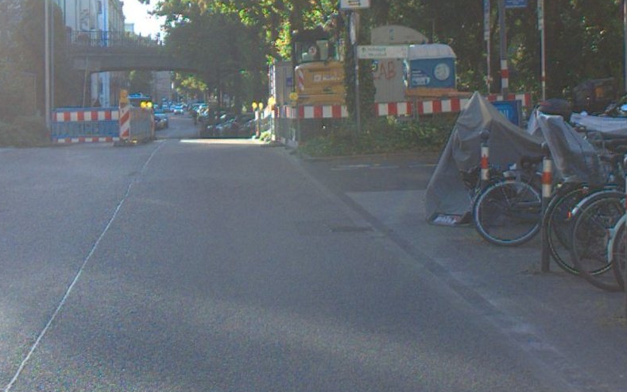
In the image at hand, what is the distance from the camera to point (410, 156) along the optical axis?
24809mm

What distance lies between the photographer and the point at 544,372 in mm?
7223

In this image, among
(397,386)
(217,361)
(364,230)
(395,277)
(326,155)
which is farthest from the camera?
(326,155)

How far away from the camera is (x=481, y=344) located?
26.0 feet

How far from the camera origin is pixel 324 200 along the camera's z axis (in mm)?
17458

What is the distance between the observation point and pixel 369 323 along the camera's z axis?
28.1 feet

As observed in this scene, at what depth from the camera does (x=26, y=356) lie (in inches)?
289

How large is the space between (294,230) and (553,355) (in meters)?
6.40

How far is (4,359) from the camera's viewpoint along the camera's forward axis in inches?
286

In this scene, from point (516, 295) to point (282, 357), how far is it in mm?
2904

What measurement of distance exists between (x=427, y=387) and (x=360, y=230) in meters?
7.16

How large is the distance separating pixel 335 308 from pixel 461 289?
137 centimetres

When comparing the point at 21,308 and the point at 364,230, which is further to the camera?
the point at 364,230

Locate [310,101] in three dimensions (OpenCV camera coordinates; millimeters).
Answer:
(-84, -2195, 31227)

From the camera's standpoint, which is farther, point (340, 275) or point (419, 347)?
point (340, 275)

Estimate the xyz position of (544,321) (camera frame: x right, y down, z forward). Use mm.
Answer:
(1511, 777, 8656)

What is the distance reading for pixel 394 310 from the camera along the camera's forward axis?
895 centimetres

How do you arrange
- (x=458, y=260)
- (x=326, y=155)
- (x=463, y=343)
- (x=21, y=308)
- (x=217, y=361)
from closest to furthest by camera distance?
(x=217, y=361), (x=463, y=343), (x=21, y=308), (x=458, y=260), (x=326, y=155)

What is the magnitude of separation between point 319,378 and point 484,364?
100 centimetres

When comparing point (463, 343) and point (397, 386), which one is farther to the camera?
point (463, 343)

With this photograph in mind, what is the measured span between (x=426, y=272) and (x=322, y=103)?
55.9ft

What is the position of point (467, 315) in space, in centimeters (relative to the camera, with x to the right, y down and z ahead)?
(104, 76, 888)

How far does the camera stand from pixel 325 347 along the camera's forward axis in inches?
303
